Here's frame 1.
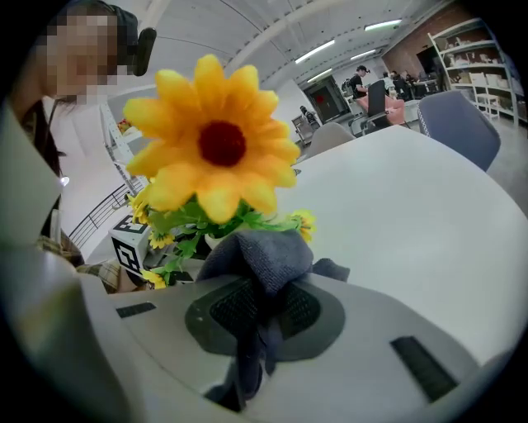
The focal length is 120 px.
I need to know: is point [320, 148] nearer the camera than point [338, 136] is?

no

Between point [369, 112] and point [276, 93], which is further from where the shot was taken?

point [276, 93]

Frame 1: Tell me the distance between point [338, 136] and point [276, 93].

516 cm

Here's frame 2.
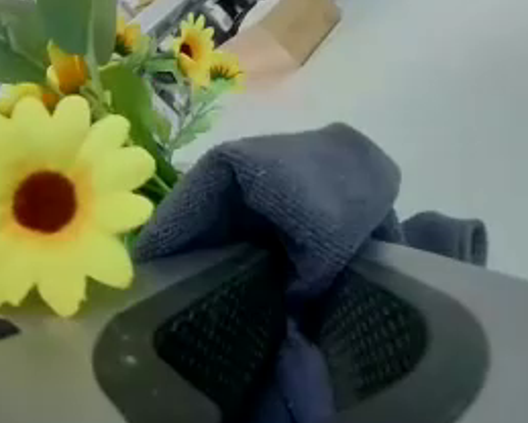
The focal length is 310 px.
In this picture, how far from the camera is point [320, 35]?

36 cm

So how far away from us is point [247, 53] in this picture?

42 cm

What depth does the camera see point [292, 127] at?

30 cm

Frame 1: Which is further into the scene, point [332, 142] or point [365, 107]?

point [365, 107]

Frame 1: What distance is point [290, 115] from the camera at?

446 cm

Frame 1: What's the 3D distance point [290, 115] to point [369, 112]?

429 cm

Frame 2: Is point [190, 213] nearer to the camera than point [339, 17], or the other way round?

point [190, 213]

